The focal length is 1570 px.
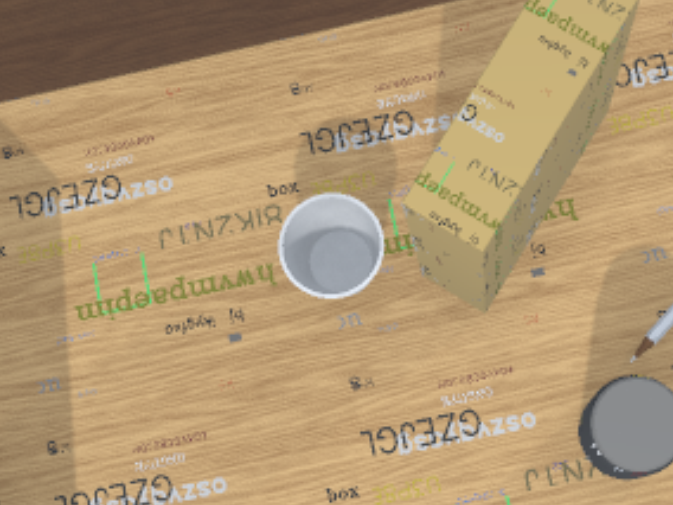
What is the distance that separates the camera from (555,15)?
35.91 inches

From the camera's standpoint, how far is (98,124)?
122.5 centimetres

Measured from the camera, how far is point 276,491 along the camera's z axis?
3.825ft

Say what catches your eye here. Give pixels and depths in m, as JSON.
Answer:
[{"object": "box", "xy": [520, 131], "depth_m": 0.903}, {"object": "cup", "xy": [330, 245], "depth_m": 1.188}]

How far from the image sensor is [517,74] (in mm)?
908
